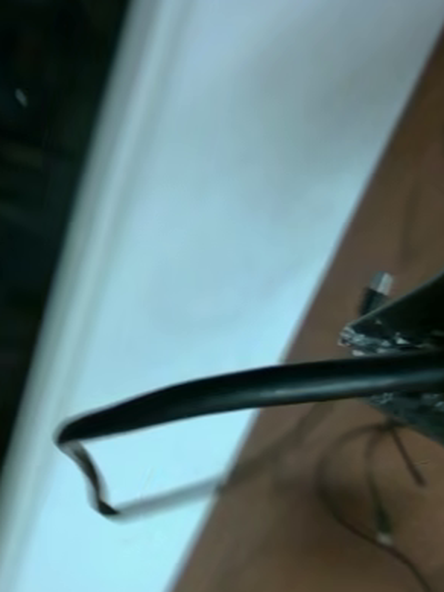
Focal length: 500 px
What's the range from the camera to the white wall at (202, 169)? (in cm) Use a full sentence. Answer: The camera depth at the white wall at (202, 169) is 53.9 cm.
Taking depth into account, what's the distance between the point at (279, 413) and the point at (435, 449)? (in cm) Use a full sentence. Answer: In the real scene, the point at (279, 413) and the point at (435, 449) are separated by 25.2 cm, point to point.
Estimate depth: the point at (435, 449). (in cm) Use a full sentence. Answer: From where the picture was taken, the point at (435, 449) is about 60.5 cm away.
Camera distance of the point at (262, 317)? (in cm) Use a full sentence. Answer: Relative to the camera, the point at (262, 317) sits at a depth of 71.0 cm.
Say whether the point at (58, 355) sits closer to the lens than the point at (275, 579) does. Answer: yep
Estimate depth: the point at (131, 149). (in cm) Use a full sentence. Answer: The point at (131, 149) appears at a camera distance of 48.2 cm.
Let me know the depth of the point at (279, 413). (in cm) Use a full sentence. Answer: Measured from the camera, the point at (279, 413) is 78.2 cm away.
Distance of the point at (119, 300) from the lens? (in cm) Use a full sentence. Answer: The z-distance from the camera to the point at (119, 300) is 54.0 cm.
